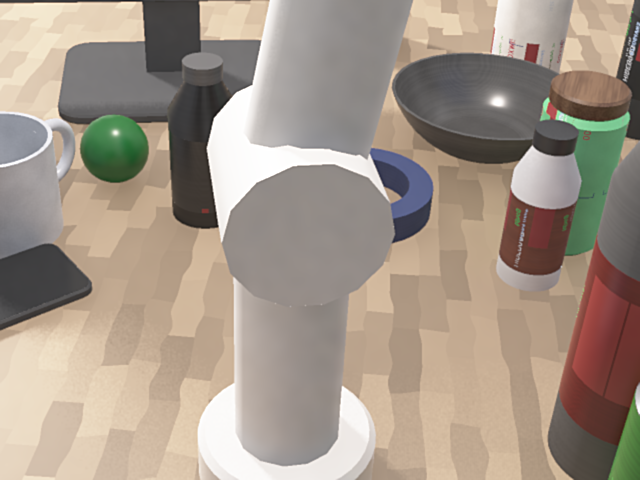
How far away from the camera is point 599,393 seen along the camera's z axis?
0.537 m

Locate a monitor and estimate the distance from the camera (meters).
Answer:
(148,74), 0.978 meters

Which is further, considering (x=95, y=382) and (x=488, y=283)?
(x=488, y=283)

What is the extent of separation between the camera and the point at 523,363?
66.1 cm

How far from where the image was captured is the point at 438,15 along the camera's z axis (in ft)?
3.828

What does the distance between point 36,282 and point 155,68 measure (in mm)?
351

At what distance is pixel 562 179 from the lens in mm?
677

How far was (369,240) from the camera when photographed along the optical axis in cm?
43.7

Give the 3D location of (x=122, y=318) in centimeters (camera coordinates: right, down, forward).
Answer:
(-13.8, 5.5, 68.1)

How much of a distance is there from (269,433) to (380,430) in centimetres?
10.7

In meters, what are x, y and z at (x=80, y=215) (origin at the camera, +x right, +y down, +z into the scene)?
(-0.192, -0.020, 0.784)

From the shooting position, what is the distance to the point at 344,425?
558mm

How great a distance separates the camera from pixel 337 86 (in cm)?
40.4

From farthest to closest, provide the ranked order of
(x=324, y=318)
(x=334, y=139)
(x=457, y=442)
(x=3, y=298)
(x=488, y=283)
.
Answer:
(x=488, y=283)
(x=3, y=298)
(x=457, y=442)
(x=324, y=318)
(x=334, y=139)

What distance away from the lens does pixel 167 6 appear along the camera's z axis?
94.6cm

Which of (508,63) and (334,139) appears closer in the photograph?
(334,139)

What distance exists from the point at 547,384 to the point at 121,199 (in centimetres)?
37.5

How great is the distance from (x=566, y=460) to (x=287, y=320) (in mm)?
213
